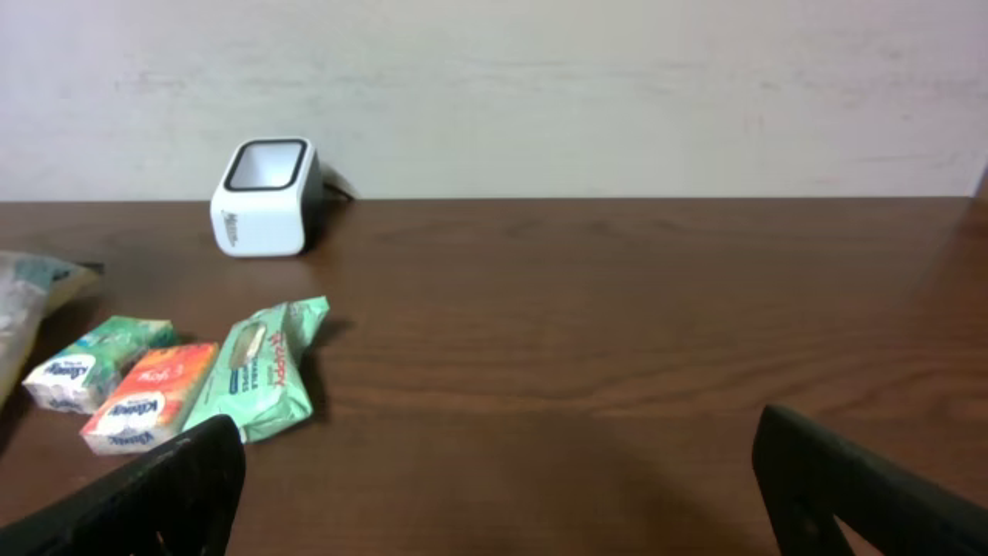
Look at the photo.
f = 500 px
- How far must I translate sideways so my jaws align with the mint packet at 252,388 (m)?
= left by 0.140
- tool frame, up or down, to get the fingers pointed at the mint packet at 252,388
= down
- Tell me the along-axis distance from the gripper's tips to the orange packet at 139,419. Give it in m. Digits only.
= 0.149
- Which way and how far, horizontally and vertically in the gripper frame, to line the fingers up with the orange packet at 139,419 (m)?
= left by 0.200, then down by 0.120
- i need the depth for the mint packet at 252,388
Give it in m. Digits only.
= 0.293
